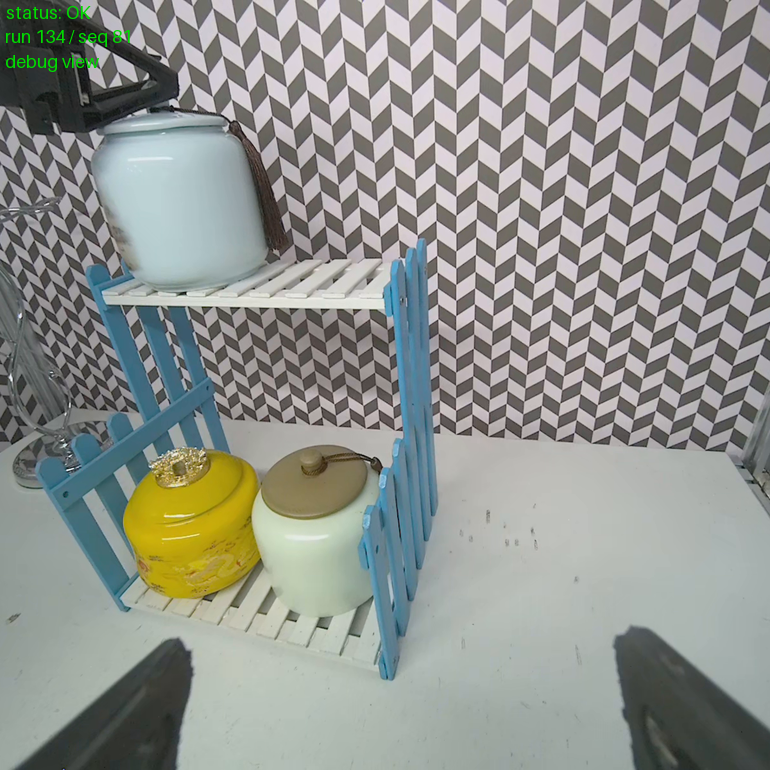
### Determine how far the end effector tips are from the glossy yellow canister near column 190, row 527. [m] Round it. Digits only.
0.34

